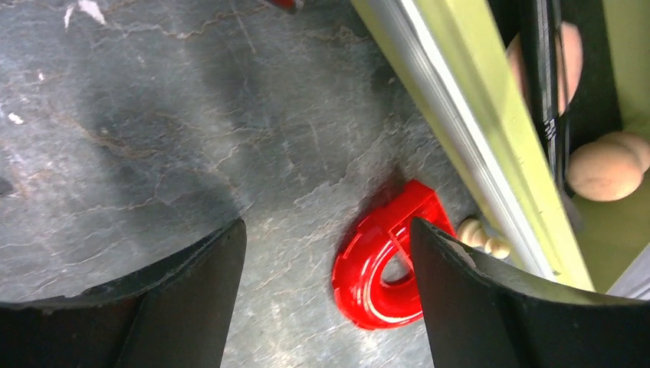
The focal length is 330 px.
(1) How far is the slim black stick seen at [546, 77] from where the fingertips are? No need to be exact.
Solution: 125 mm
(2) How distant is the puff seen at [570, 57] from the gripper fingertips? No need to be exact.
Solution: 151 mm
